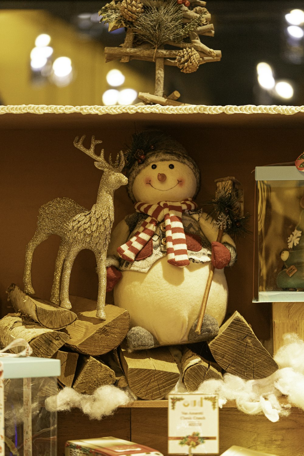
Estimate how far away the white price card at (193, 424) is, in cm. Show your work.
Edge pixels: (191, 393), (191, 455)
True span ≈ 12.0 cm
Apparent span = 455 − 393 = 62 px
Focal length ≈ 1120 px
Depth = focal length × true span ÷ apparent span = 1120 × 12.0 ÷ 62 = 216.8 cm
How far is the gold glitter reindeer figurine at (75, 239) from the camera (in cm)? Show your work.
Edge pixels: (92, 137), (64, 309)
True span ≈ 37.5 cm
Apparent span = √((92 − 64)² + (309 − 137)²) = 174 px
Depth = focal length × true span ÷ apparent span = 1120 × 37.5 ÷ 174 = 241.4 cm
